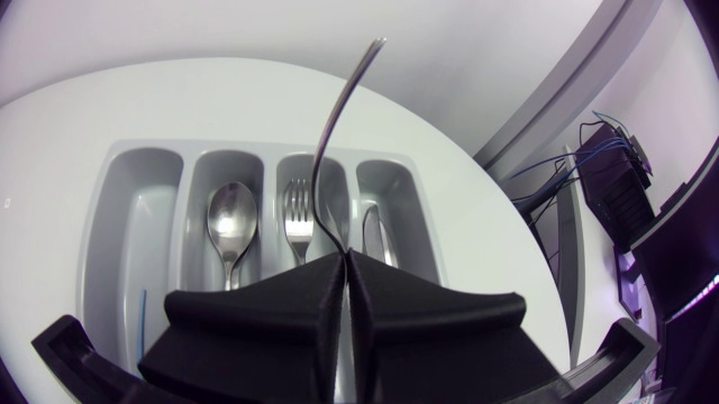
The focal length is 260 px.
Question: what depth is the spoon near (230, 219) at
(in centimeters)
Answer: It's roughly 19.0 centimeters from the lens.

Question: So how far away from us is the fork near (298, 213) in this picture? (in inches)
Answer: The camera is 8.4 inches from the fork near (298, 213).

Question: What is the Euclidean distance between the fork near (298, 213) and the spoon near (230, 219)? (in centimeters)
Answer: I get 5.7 centimeters.

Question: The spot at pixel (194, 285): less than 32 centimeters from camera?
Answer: Yes.

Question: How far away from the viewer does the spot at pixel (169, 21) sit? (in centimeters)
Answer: Estimated at 25.6 centimeters.

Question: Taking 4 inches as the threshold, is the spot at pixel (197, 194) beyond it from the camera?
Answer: Yes.

